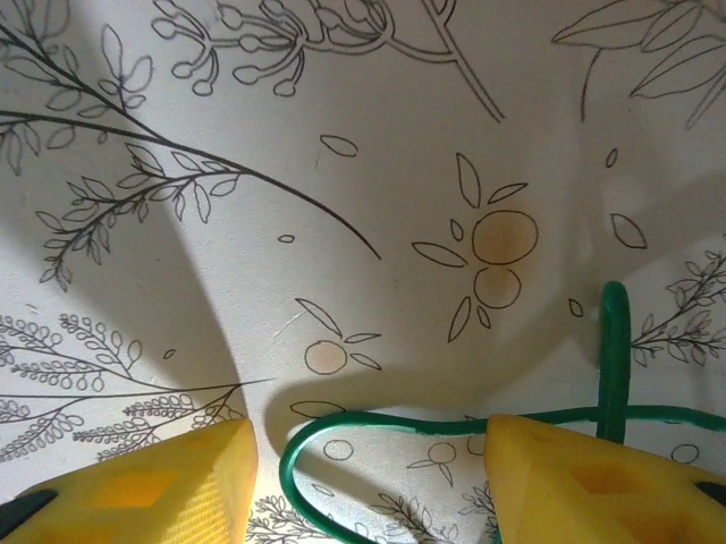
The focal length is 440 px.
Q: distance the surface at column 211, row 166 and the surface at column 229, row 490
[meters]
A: ~0.06 m
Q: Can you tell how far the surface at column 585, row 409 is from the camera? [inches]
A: The camera is 4 in from the surface at column 585, row 409.
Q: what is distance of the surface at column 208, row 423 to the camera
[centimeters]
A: 9 cm.
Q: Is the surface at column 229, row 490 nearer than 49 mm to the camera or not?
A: no
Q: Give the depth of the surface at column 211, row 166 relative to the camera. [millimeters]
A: About 79 mm.
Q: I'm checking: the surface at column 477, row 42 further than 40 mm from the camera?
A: yes
